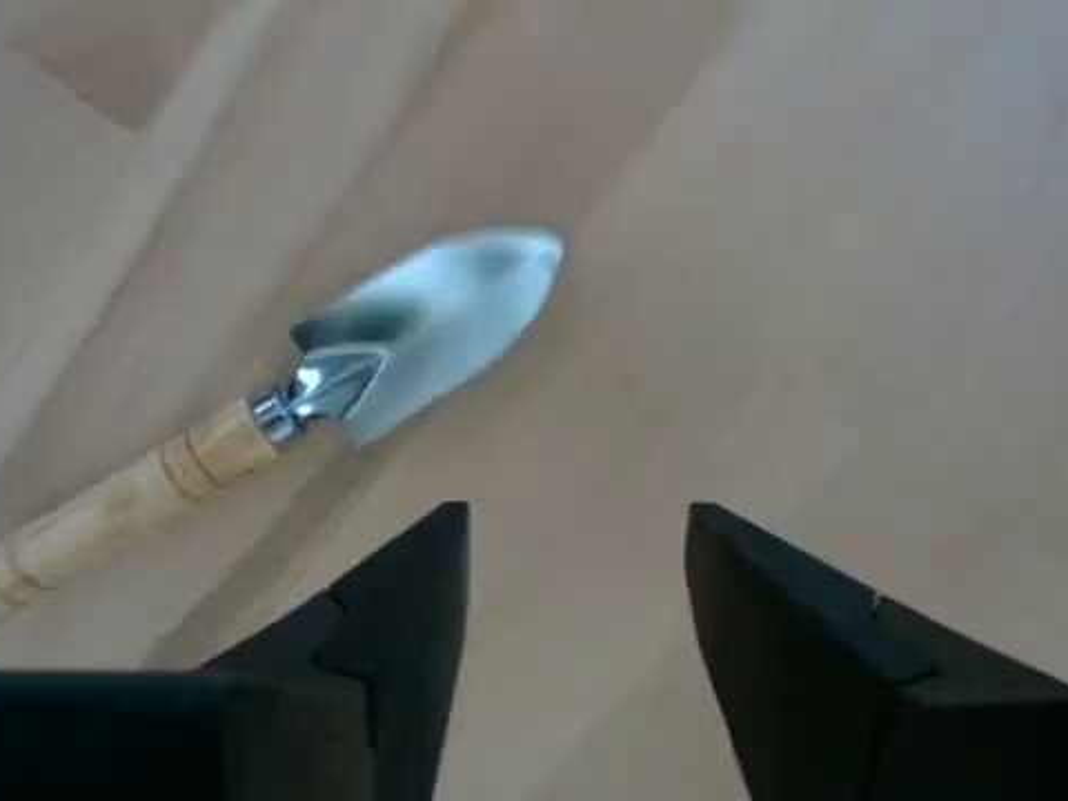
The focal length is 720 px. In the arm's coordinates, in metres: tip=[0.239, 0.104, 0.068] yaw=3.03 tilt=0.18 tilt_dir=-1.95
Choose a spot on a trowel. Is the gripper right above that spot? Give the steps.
Trowel: at (270, 412)
Going straight down, the gripper lands at: (534, 428)
Offset right in the picture ≈ -0.067 m
Offset up in the picture ≈ 0.006 m
Picture right, in the arm's axes = (cos(yaw), sin(yaw)) = (cos(3.03), sin(3.03)) = (-0.994, 0.111)
Picture up, in the arm's axes = (-sin(yaw), cos(yaw)) = (-0.111, -0.994)
Move = offset right × picture right + offset up × picture up = -0.067 × (-0.994, 0.111) + 0.006 × (-0.111, -0.994) = (0.066, -0.013) m
New position = tip + move = (0.239, 0.104) + (0.066, -0.013) = (0.305, 0.091) m
Length of the move = √(0.066² + (-0.013)²) = 0.067 m
Lined up (within 0.02 m)? 0.067 ≥ 0.02, so no
